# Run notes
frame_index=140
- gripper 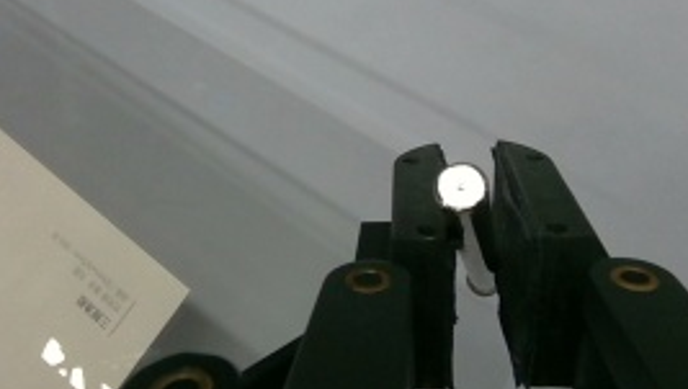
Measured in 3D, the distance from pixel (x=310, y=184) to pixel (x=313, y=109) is 30 mm.
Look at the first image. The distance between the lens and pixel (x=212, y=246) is 196 mm.
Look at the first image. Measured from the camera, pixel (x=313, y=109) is 209 mm away.
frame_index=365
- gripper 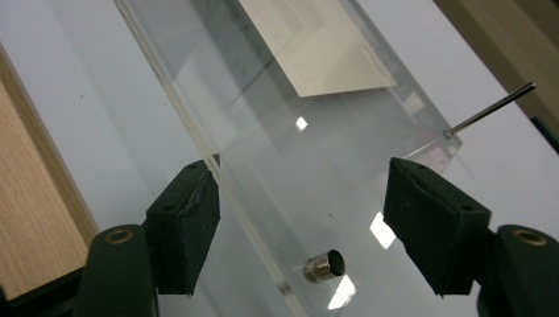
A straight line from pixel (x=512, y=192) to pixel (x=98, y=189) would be 332 mm long.
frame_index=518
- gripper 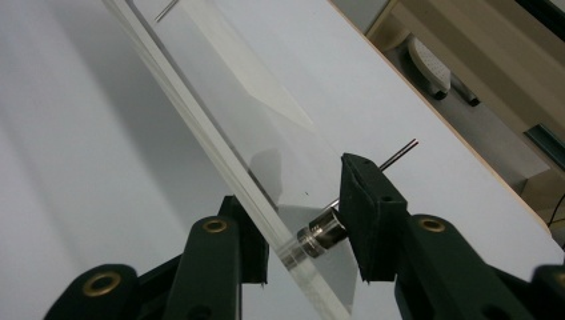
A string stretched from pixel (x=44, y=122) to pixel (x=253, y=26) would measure 248 mm.
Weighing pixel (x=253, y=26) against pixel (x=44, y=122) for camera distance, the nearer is pixel (x=44, y=122).
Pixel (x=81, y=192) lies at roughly 188 mm from the camera.
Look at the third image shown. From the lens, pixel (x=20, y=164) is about 182 mm away.
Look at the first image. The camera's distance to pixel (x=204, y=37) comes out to 230 mm.
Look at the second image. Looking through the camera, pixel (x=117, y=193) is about 109 mm away.
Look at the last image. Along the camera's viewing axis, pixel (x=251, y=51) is 329 mm out.
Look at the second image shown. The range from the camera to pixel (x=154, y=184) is 117 mm.
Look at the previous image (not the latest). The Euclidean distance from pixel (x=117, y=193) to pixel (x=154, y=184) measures 14 mm.
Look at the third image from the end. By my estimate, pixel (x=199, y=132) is 214 mm from the camera.
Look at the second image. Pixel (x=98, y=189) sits 106 mm from the camera.
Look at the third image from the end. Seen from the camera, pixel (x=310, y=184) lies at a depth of 198 mm.
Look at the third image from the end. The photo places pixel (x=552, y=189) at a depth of 82 mm.
